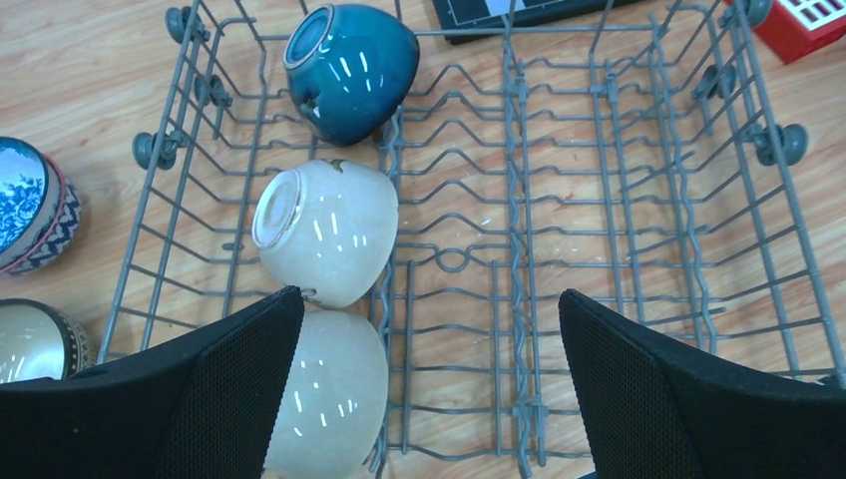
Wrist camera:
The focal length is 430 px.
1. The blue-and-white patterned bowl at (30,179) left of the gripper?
yes
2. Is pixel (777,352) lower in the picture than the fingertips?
Yes.
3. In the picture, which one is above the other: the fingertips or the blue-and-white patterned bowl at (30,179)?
The blue-and-white patterned bowl at (30,179).
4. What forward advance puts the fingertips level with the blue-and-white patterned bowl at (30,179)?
19.6 cm forward.
